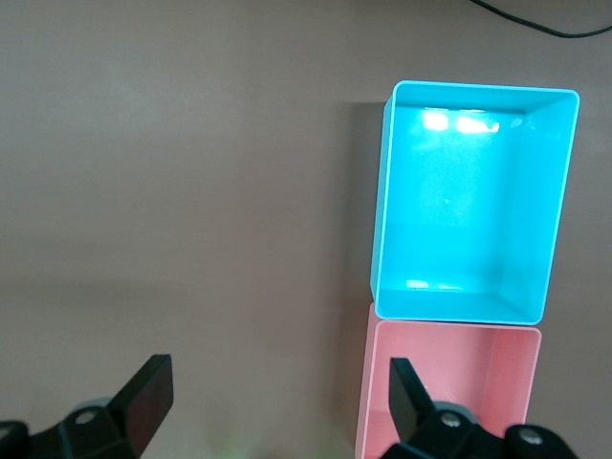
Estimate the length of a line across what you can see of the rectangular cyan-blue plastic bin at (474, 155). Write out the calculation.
True size ≈ 32.0 cm
Edges: (464, 321), (483, 85)
Size in pixels = √((483 - 464)² + (321 - 85)²) = 237 px
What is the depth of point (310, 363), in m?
0.639
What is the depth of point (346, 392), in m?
0.649
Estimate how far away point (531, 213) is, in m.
0.544
